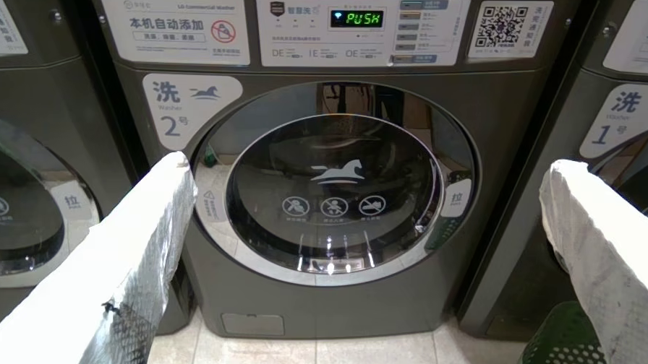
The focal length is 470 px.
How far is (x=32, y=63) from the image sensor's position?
2.257ft

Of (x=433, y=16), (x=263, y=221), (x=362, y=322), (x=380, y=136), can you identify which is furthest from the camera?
(x=362, y=322)

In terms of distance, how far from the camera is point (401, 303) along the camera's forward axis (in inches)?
46.08

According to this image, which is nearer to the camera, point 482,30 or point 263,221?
point 482,30

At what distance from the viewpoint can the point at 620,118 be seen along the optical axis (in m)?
0.75

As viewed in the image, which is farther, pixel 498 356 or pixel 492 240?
pixel 498 356

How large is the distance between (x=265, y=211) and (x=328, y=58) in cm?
36.8

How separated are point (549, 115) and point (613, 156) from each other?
0.13 meters

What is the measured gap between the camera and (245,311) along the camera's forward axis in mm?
1173

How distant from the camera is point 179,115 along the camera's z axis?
74.5cm

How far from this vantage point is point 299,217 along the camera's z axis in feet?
3.08

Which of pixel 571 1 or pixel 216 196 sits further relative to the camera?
pixel 216 196

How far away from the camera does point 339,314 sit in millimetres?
1182

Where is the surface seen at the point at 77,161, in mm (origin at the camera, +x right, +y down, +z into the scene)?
(-423, -35, 824)

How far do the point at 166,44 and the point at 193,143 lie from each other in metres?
0.18

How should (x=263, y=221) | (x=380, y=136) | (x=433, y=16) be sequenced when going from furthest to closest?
(x=263, y=221)
(x=380, y=136)
(x=433, y=16)

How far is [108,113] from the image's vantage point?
31.30 inches

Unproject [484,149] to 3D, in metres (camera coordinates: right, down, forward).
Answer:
(0.279, -0.057, 0.827)

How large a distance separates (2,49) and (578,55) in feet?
2.72

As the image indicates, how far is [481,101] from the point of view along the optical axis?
29.60 inches

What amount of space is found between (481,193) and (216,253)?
55.0 cm

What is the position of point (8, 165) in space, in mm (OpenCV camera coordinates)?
(-544, -28, 827)

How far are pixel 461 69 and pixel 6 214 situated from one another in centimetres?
86.8
